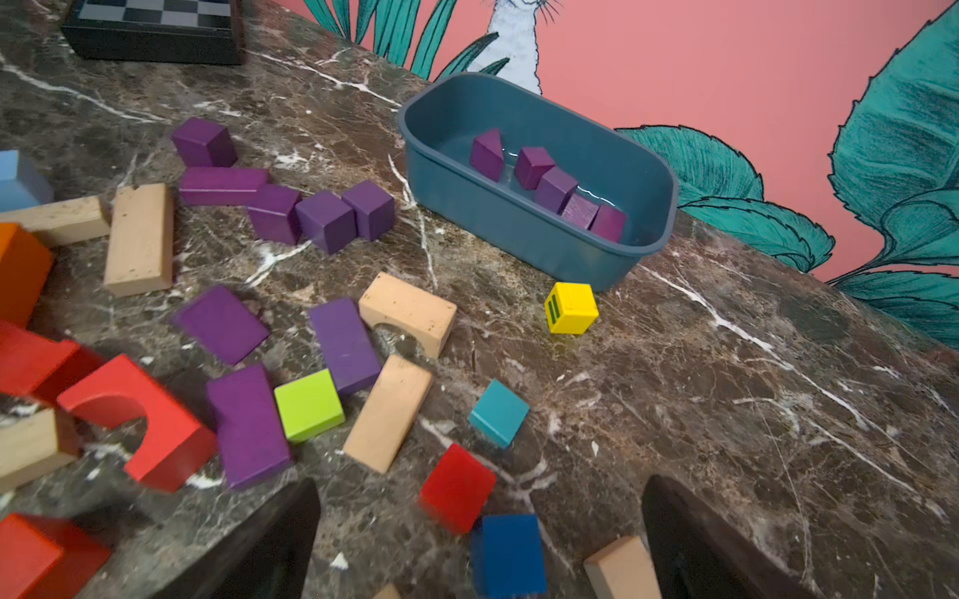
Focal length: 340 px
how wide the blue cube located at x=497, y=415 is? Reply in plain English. The blue cube located at x=497, y=415 measures 1.2 in across.
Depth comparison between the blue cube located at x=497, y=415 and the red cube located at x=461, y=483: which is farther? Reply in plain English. Of the blue cube located at x=497, y=415 and the red cube located at x=461, y=483, the more remote from the camera is the blue cube.
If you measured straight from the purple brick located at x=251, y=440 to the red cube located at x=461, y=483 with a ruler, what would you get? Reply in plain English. Measured point to point, the purple brick located at x=251, y=440 and the red cube located at x=461, y=483 are 4.4 in apart.
